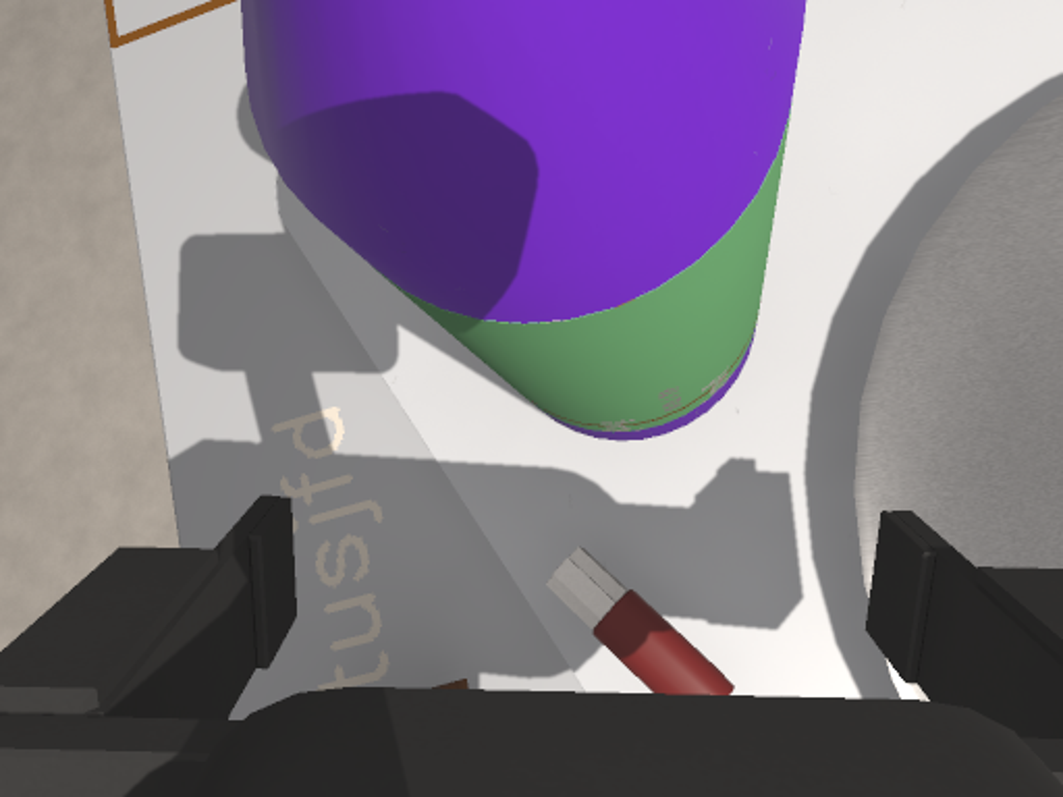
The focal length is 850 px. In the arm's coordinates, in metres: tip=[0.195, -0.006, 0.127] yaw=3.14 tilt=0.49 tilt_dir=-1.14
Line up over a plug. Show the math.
Plug: at (634, 629)
Where the gripper would land: (622, 563)
Offset right in the image ≈ 0.004 m
Offset up in the image ≈ -0.014 m
Image right, in the arm's axes = (cos(yaw), sin(yaw)) = (cos(3.14), sin(3.14)) = (-1.000, 0.002)
Image up, in the arm's axes = (-sin(yaw), cos(yaw)) = (-0.002, -1.000)
Move = offset right × image right + offset up × image up = 0.004 × (-1.000, 0.002) + (-0.014) × (-0.002, -1.000) = (-0.004, 0.014) m
Goal = tip + move = (0.195, -0.006) + (-0.004, 0.014) = (0.191, 0.008) m
Distance to move = √((-0.004)² + 0.014²) = 0.015 m
Already lined up (within 0.02 m)? 0.015 < 0.02, so yes
